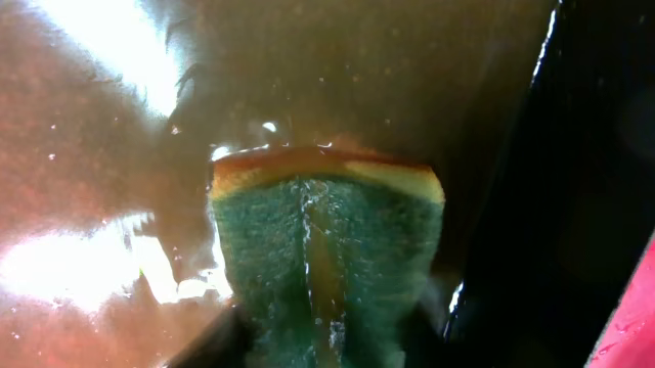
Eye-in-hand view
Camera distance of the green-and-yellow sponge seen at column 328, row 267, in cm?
9.3 cm
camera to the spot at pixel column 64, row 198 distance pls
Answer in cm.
9.1 cm
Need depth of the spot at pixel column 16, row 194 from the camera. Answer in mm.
89 mm
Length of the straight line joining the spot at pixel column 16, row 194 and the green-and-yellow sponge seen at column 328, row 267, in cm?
8.7 cm
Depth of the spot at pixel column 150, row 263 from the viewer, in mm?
99 mm
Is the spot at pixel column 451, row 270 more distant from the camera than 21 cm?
No
